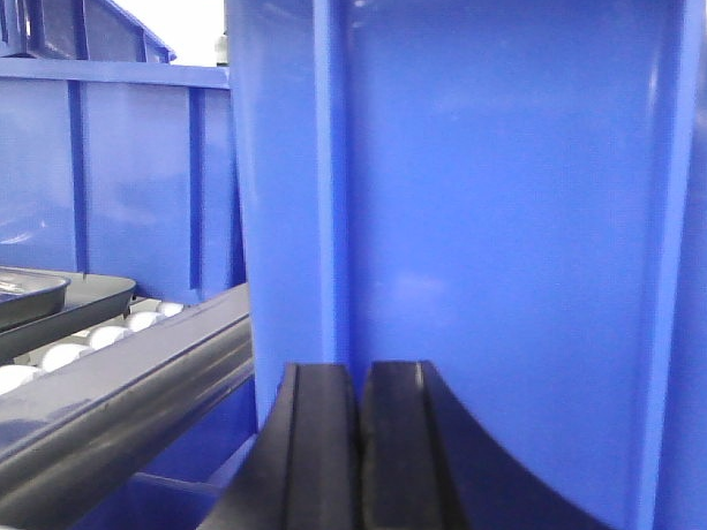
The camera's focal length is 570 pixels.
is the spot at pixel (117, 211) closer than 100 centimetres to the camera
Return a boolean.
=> True
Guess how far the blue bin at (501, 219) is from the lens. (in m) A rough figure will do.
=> 0.15 metres
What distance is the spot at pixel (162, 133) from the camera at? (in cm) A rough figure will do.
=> 42 centimetres
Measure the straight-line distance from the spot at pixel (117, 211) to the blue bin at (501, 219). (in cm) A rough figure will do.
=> 37 centimetres
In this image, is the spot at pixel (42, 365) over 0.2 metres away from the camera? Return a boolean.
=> True
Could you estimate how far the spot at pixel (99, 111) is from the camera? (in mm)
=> 427 millimetres
